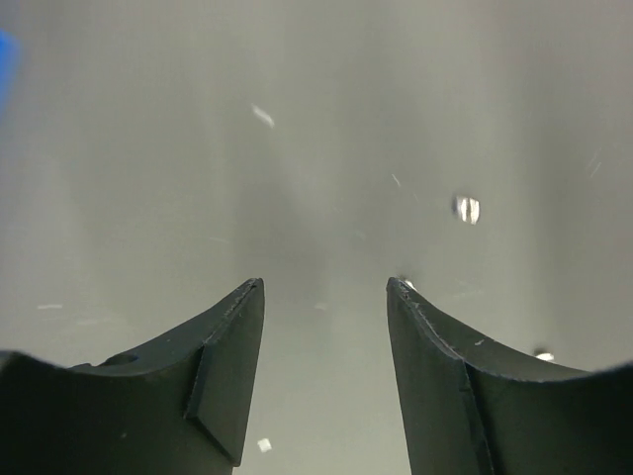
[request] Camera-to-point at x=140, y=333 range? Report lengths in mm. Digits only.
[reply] 215
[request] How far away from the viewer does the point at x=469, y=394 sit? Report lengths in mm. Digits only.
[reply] 62
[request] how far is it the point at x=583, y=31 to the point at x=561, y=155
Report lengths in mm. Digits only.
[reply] 66
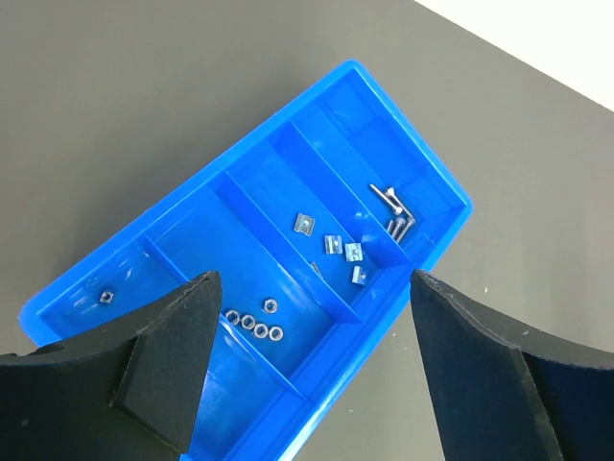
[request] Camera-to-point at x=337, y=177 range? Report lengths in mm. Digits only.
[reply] 362
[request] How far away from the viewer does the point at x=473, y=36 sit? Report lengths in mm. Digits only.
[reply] 586
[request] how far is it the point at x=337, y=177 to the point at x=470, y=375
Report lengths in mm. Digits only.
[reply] 286
